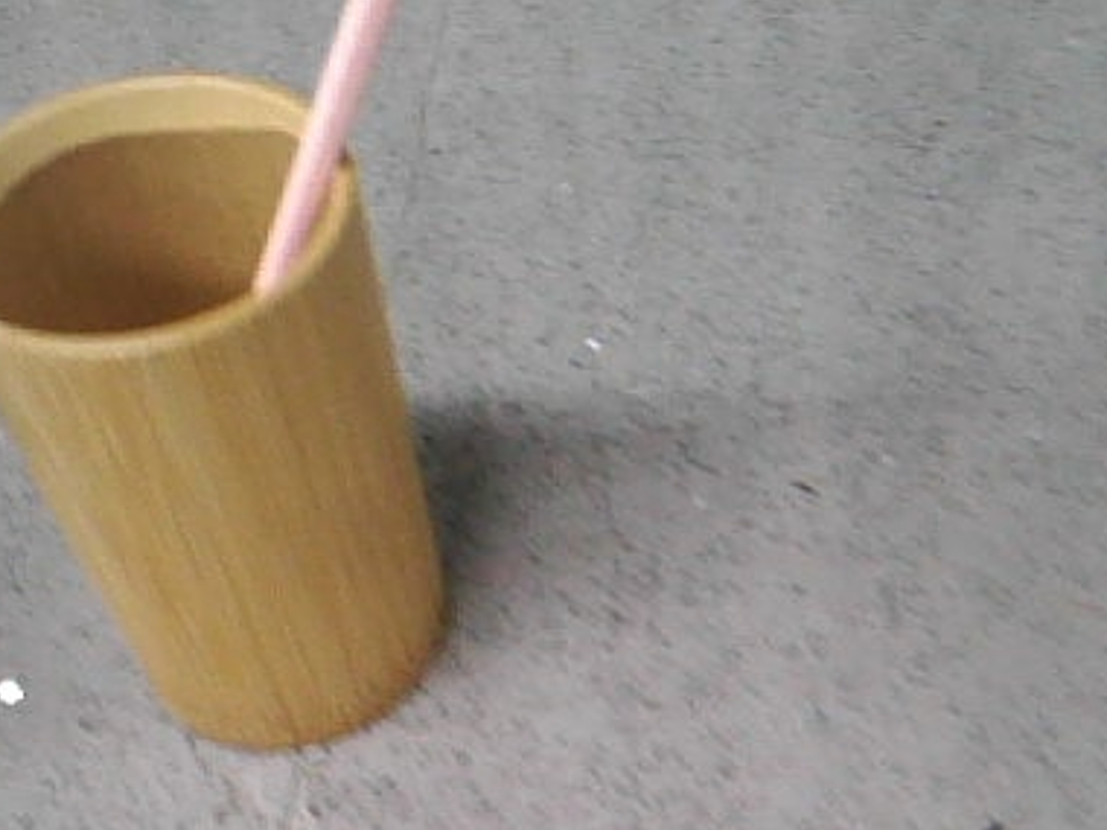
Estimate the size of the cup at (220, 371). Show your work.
Actual span ~ 15.0 cm
Edge pixels: (67, 95), (400, 696)
Span in the image = sqrt((400 - 67)**2 + (696 - 95)**2) = 687 px
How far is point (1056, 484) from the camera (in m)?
0.374
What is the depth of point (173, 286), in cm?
32.3
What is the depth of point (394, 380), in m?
0.301
